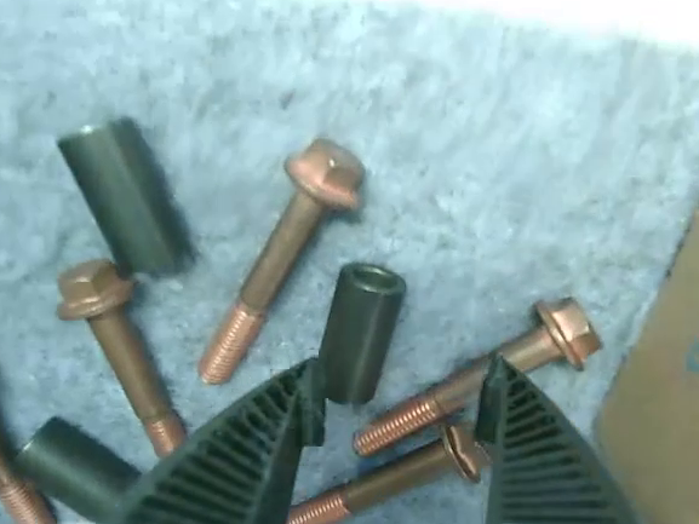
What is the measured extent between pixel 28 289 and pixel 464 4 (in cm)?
13.7

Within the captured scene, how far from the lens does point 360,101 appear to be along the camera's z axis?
0.133 meters

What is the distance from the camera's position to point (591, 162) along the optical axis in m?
0.134

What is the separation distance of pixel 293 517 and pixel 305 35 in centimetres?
14.1

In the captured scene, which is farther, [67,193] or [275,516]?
[67,193]

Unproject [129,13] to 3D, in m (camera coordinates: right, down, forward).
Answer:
(-0.051, -0.058, 0.130)

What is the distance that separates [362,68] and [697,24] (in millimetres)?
76

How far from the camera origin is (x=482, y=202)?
0.457 ft

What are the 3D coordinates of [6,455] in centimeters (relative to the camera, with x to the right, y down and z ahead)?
(-10.4, 5.9, 16.8)

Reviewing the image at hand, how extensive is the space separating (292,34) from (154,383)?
0.332 ft

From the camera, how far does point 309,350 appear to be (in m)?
0.157

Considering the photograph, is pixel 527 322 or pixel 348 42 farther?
pixel 527 322

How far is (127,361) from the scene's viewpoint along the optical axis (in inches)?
5.94

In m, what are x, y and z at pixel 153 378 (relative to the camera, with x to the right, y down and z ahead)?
(-0.056, 0.033, 0.156)

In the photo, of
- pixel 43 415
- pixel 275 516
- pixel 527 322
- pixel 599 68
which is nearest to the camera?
pixel 275 516

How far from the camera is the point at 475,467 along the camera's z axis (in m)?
0.151

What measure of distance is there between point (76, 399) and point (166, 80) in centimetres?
10.0

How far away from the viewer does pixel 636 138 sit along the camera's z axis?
132mm

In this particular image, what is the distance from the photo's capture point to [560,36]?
126 millimetres

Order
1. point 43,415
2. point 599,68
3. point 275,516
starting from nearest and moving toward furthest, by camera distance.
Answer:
point 275,516 → point 599,68 → point 43,415

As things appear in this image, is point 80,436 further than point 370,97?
Yes

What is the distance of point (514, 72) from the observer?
0.129 meters
